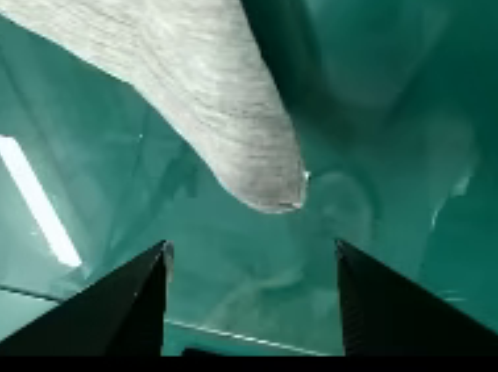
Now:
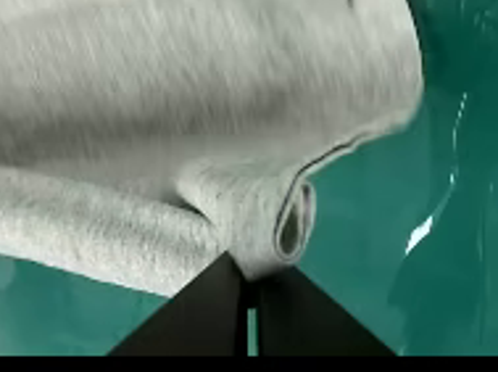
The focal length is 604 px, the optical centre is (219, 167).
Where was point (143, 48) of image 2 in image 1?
out of view
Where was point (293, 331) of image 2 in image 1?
on the gripper
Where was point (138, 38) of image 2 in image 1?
out of view
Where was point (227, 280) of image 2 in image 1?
on the gripper
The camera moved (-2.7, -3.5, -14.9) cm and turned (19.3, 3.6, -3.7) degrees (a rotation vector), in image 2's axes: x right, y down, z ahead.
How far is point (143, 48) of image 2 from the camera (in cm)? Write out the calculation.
In image 1: out of view, so can't triangulate
Depth by eye ≈ 25.3 cm
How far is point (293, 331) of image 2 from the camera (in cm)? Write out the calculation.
In image 1: it moves with the camera, so can't triangulate
Depth by eye ≈ 11.1 cm
